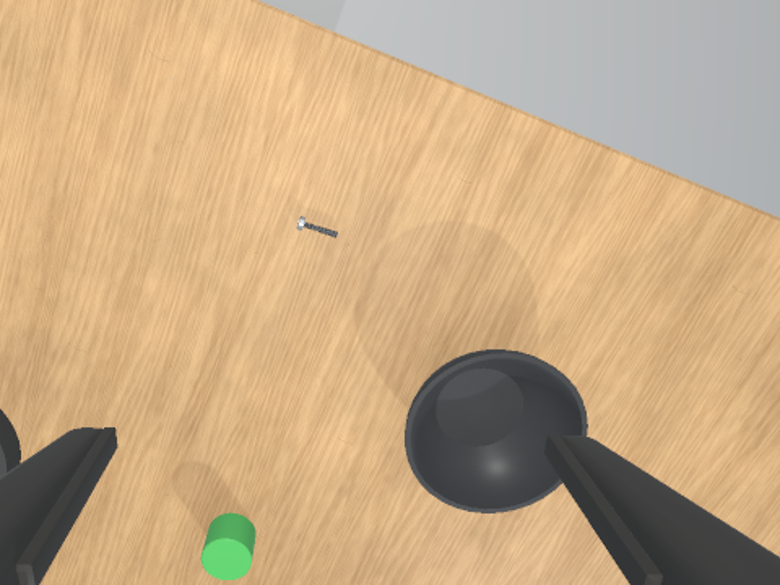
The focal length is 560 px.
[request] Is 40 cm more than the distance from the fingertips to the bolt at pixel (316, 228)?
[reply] Yes
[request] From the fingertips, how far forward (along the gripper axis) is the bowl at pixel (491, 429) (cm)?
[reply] 21.4 cm
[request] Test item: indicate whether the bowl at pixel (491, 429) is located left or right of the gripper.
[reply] Right
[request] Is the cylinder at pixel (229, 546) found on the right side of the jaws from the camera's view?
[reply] No
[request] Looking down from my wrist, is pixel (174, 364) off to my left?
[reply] Yes
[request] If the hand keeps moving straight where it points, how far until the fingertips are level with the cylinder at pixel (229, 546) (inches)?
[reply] 7.6 in
